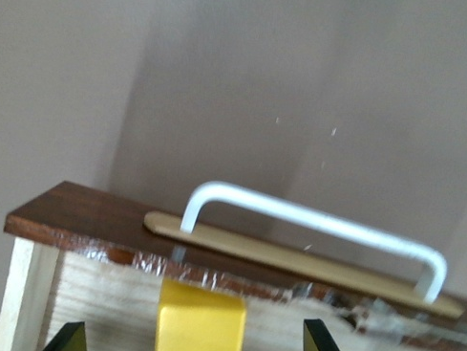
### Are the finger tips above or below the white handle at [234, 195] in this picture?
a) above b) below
b

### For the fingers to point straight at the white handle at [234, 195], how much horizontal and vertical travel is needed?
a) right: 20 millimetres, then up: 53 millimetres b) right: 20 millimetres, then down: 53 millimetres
a

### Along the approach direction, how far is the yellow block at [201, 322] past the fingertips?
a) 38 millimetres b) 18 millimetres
a

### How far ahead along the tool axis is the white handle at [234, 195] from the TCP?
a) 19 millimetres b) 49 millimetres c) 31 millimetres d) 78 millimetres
b

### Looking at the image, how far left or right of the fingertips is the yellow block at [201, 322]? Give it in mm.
Right: 1 millimetre

